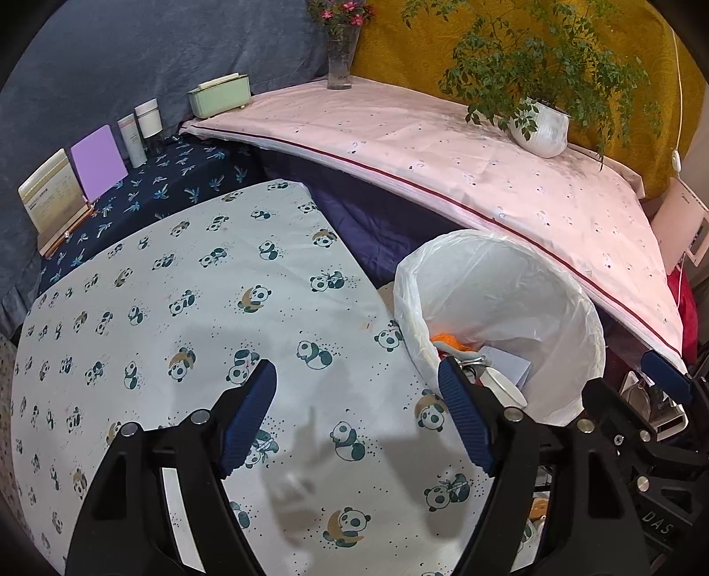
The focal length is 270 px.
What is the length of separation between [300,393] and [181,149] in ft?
2.84

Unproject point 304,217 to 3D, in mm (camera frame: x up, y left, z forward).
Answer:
(93, 68, 350)

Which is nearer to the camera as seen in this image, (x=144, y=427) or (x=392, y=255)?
(x=144, y=427)

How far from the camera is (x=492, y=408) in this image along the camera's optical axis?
0.07 m

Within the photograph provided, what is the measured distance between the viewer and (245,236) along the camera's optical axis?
32.3 cm

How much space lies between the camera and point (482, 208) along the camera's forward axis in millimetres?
317

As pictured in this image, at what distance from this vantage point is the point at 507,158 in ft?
1.48

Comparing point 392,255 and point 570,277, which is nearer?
point 570,277

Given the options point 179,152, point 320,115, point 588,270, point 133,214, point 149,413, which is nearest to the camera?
point 149,413

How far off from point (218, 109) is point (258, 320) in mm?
765

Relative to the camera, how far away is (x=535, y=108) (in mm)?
407

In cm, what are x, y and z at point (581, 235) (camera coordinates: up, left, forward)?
(7.9, -33.8, 29.9)

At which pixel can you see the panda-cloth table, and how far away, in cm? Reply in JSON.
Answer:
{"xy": [177, 310], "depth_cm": 25.1}

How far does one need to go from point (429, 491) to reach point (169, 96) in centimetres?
111.1

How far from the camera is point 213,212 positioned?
0.36 meters

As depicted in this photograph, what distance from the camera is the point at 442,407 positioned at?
0.645ft

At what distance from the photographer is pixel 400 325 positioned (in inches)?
9.38

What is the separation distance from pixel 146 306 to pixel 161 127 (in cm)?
77.5
